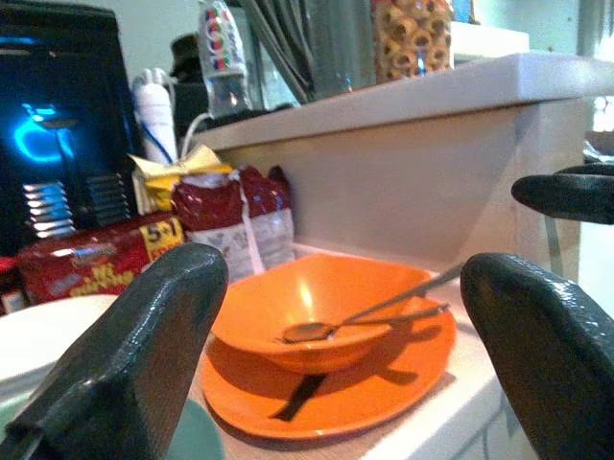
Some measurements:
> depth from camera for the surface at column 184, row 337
0.077 meters
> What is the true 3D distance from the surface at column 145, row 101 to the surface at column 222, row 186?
0.278 meters
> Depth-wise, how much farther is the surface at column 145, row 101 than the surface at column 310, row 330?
0.314 meters
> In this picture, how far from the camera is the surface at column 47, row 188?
0.582 meters
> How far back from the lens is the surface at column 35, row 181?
0.572 meters
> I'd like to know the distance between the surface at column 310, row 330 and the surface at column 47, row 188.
0.478 meters
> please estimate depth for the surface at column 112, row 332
0.062 meters
